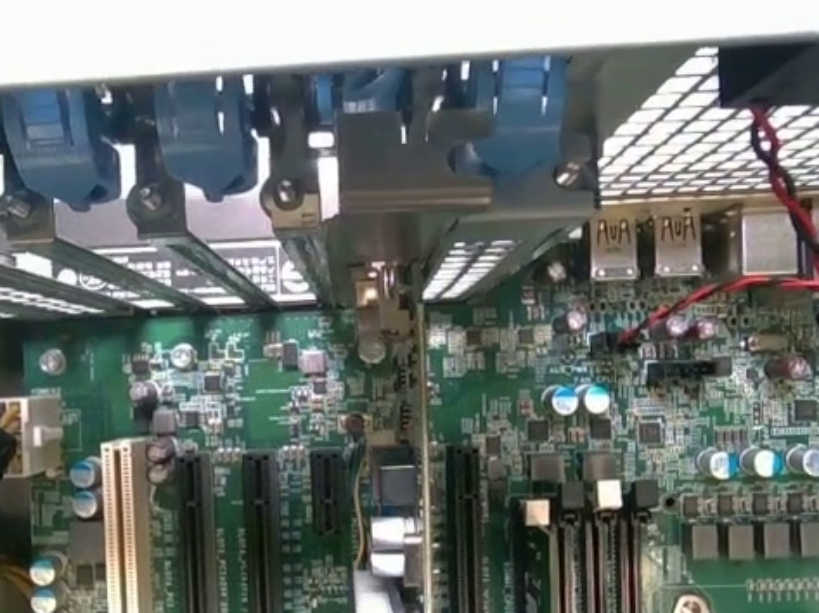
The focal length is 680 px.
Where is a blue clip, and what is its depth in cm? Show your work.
Position in the image: (201, 129)
Opposite edges: (159, 147), (250, 131)
Apparent size = sqrt((250 - 159)**2 + (147 - 131)**2) = 92 px
Actual size ~ 1.2 cm
Distance from the camera = focal length * actual size / apparent size = 680 * 1.2 / 92 = 8.9 cm
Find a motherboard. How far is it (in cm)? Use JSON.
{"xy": [610, 395], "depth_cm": 20.7}
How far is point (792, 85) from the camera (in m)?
0.075
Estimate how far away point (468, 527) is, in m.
0.204
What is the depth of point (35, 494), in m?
0.216
